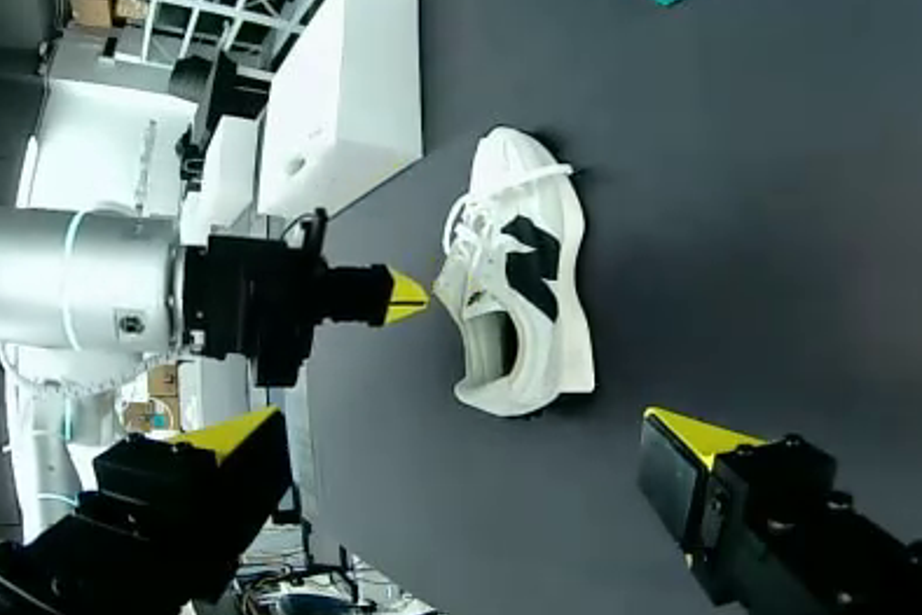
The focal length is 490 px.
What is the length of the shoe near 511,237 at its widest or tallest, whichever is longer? I'd say 27.9 cm.
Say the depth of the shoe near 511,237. Close to 44.3 cm.
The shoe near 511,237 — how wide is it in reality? Just about 13.0 cm.
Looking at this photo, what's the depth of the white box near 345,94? 63.3 cm or so.
